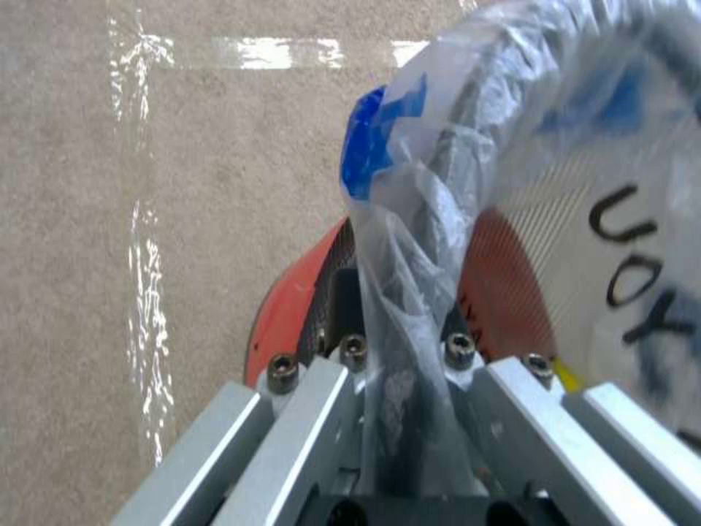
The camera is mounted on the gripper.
The estimated depth of the spot at pixel (23,200) from the camera is 40.3 cm.
The camera sees the spot at pixel (336,61) at a depth of 57.0 cm.
Taking the spot at pixel (567,298) as the reference, the spot at pixel (294,28) is farther away by 36.4 cm.
